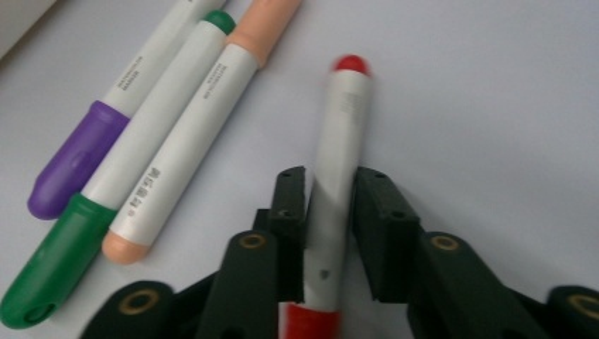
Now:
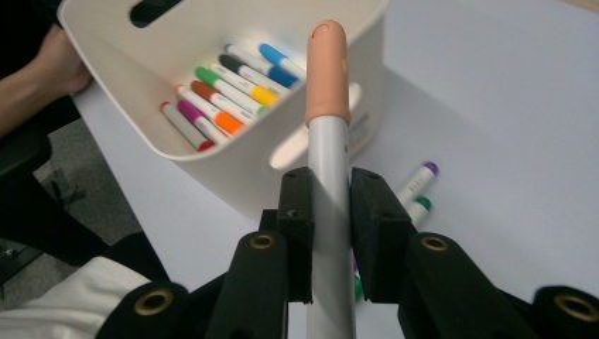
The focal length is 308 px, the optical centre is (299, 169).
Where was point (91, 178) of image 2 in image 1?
out of view
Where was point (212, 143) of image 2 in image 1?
out of view
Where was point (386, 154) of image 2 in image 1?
out of view
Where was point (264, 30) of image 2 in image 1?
out of view
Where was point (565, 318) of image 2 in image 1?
on the gripper
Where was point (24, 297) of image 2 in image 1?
out of view
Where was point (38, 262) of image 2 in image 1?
out of view
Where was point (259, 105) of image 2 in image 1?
out of view
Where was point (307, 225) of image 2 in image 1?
on the gripper
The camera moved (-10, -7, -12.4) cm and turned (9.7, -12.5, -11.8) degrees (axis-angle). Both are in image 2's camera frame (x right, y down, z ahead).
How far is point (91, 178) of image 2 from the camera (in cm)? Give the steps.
In image 1: out of view, so can't triangulate
Depth by eye ≈ 131.6 cm
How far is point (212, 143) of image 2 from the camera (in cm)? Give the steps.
In image 1: out of view, so can't triangulate
Depth by eye ≈ 33.5 cm
